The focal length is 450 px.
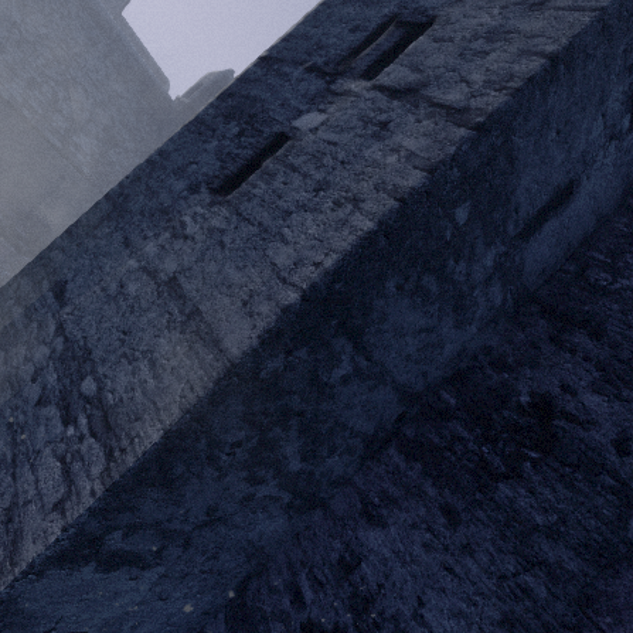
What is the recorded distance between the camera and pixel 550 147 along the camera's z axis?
372cm

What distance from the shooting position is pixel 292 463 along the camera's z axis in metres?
3.91

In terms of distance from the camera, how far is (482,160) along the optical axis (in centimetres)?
330

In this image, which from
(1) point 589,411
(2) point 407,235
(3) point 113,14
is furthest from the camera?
(3) point 113,14

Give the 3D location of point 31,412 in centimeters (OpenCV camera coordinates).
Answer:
(-229, 77, 352)

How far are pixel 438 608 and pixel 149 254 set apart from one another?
392 centimetres

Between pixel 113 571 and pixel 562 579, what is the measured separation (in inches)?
134

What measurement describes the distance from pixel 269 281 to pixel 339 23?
3.41m

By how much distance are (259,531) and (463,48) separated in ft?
14.8

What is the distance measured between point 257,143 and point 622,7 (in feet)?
9.68

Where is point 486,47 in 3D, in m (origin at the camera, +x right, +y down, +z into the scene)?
(1.30, -2.09, 3.56)

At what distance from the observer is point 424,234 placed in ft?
11.0

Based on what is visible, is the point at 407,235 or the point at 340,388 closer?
the point at 407,235

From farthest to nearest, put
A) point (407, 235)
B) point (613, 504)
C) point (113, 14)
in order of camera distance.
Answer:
1. point (113, 14)
2. point (613, 504)
3. point (407, 235)

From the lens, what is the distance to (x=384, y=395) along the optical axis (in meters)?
4.23

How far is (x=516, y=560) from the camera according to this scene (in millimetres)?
3814

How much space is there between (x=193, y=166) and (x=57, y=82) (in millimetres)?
19753

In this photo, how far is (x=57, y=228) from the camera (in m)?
19.2

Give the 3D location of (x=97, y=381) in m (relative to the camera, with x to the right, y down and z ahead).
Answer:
(-1.69, 0.50, 3.39)

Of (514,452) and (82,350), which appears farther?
(514,452)

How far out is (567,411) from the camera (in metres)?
4.25

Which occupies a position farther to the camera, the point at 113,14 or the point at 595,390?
the point at 113,14

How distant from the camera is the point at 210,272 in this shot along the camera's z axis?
11.5 ft
